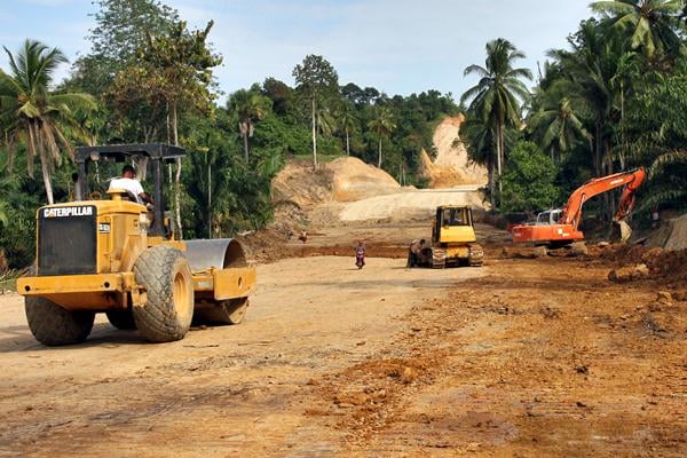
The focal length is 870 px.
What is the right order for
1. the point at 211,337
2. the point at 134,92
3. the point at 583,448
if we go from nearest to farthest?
the point at 583,448 → the point at 211,337 → the point at 134,92

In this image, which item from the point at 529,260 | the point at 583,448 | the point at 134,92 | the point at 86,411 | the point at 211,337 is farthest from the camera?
the point at 134,92

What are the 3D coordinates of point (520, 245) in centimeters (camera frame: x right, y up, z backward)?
(834, -78, -4084)

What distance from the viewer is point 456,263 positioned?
29.9 m

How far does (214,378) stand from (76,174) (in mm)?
4692

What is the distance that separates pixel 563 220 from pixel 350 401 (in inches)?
1110

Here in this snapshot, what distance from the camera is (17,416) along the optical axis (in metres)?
7.94

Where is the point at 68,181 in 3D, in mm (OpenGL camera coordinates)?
(-12273, 2118, -38625)

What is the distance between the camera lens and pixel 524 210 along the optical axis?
5569cm

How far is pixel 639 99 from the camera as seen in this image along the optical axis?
35.3m

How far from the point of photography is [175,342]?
12.6 metres

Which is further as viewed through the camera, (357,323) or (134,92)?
(134,92)

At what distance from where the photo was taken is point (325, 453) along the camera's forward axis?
627 centimetres

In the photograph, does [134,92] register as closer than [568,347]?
No

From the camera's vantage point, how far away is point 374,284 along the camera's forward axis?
23.3 metres

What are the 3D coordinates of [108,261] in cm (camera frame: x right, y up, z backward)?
(-318, -44, -1172)

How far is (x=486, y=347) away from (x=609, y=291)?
8618 millimetres

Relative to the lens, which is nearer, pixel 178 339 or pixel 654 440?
pixel 654 440

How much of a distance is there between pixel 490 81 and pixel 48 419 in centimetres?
5793

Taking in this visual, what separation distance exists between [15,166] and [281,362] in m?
34.4

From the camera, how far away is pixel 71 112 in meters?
39.2

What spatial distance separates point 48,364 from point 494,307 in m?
8.43

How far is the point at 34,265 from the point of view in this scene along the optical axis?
474 inches
